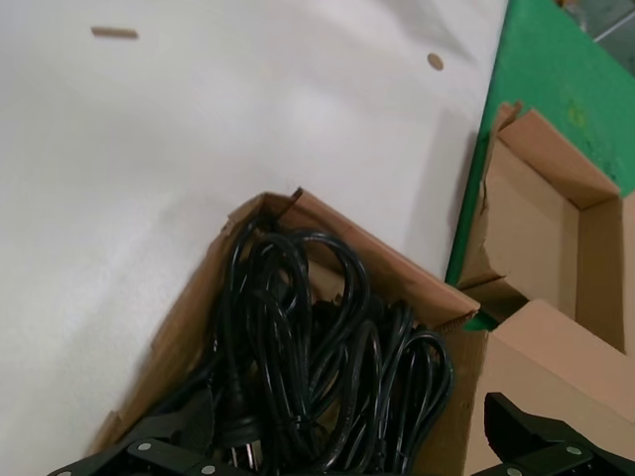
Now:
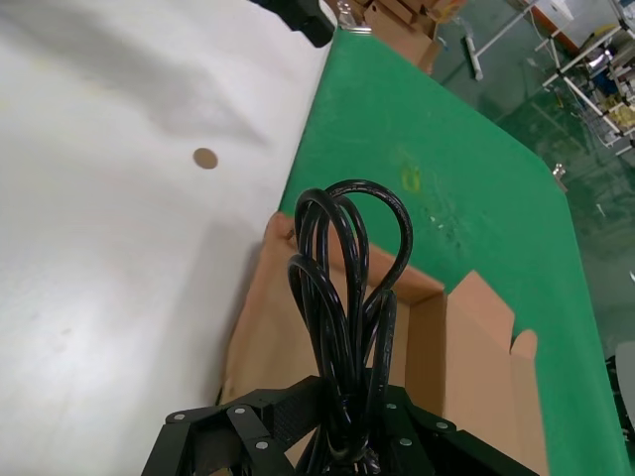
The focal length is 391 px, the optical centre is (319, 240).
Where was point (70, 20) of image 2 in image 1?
out of view
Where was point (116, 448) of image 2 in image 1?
[402, 237]
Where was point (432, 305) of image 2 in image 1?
[605, 210]
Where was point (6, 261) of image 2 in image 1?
[331, 99]
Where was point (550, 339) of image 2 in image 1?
out of view
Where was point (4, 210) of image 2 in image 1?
[325, 66]
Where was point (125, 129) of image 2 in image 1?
[384, 28]
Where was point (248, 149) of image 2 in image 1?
[461, 62]
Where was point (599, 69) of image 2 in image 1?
out of view
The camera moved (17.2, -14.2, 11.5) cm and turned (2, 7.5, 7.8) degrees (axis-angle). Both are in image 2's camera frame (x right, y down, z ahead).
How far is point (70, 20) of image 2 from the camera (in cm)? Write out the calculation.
Match in image 1: out of view, so can't triangulate
Depth by eye ≈ 39.8 cm
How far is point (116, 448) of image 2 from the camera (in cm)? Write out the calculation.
Match in image 1: (402, 237)
Lens distortion: small
Corrected for the turn = (402, 237) rotated by (-2, -7.5, -7.8) degrees = (350, 243)
Shift in x = 350 - 116 = 234 px
Pixels from centre = 350 - 319 = 31 px
Depth = (focal length * move right - pixels from centre * move ahead) / shift = (391 * 17.2 - 31 * 11.5) / 234 = (6725.2 - 356.5) / 234 = 6368.7 / 234 = 27.2 cm
